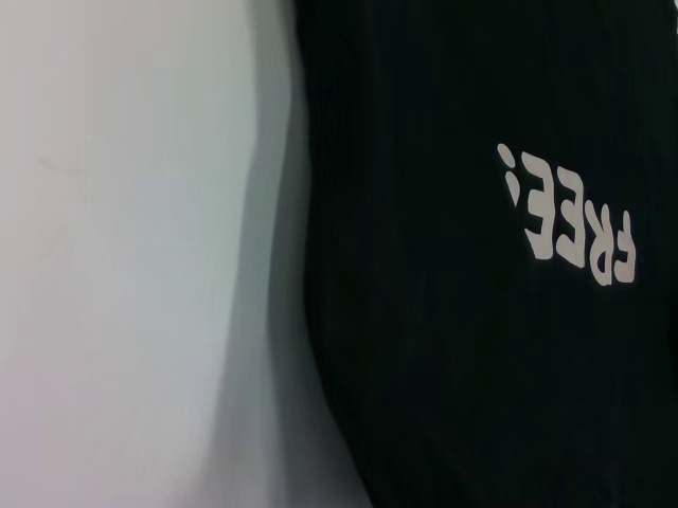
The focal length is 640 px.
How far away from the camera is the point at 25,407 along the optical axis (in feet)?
0.457

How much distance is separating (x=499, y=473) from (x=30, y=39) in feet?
0.721

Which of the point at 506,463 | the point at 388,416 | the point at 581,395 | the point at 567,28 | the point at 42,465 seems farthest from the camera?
the point at 567,28

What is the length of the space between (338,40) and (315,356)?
4.07 inches

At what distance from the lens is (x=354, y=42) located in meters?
0.212

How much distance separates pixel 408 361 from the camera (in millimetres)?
217

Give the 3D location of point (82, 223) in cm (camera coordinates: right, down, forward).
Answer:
(-5.9, -0.8, 15.5)

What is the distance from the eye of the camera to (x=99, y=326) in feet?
0.504

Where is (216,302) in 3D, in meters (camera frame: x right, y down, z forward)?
(-0.032, 0.012, 0.179)

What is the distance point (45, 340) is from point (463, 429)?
155 mm

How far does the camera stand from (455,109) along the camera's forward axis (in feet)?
0.911

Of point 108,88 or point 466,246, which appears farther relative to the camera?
point 466,246

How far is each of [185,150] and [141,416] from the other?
0.072 meters

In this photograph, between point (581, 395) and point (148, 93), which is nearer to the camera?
point (148, 93)

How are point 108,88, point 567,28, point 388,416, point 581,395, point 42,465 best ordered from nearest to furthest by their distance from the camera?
point 42,465
point 108,88
point 388,416
point 581,395
point 567,28

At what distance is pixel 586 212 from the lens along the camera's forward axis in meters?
0.364

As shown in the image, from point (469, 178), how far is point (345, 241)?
9.5cm

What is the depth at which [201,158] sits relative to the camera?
0.602ft

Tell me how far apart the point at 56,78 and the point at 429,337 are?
5.70 inches

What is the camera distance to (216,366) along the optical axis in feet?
0.577

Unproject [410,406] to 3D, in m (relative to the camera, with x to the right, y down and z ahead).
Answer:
(0.026, 0.050, 0.215)

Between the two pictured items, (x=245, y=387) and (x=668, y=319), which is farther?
(x=668, y=319)

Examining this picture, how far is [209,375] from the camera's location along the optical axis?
17.4 cm
